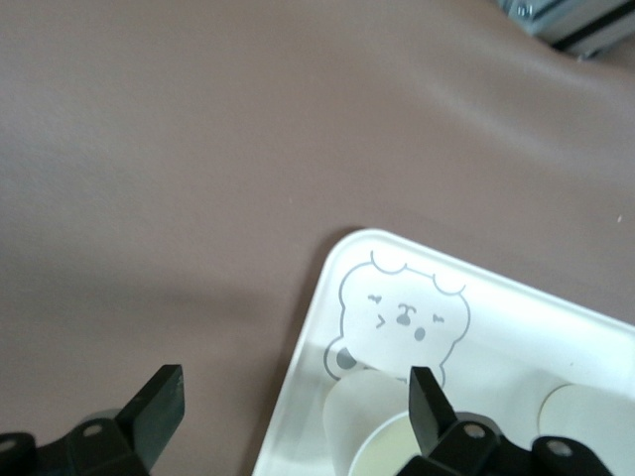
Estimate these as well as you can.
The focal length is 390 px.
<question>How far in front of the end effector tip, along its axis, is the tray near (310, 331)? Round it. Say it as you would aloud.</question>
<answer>eight centimetres</answer>
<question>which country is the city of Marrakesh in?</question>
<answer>Morocco</answer>
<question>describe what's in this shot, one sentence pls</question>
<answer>Two black gripper fingers reach in from the bottom edge over a brownish surface, near a white container with a cartoon animal face and pale cup-like items in it.</answer>
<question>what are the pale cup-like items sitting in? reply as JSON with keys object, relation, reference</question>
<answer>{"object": "pale cup-like items", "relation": "in", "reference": "white tray"}</answer>
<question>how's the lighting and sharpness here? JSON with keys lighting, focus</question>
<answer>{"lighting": "uneven, with soft shadows and some bright glare", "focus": "slightly soft"}</answer>
